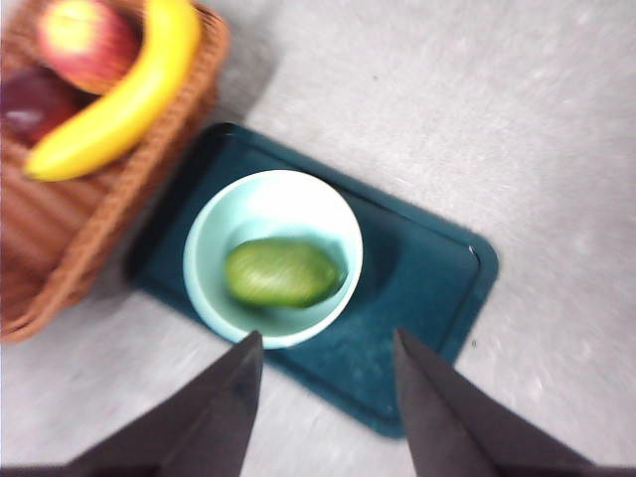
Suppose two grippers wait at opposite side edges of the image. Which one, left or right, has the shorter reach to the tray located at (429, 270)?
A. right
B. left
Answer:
A
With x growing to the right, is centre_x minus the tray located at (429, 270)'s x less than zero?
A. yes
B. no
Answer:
A
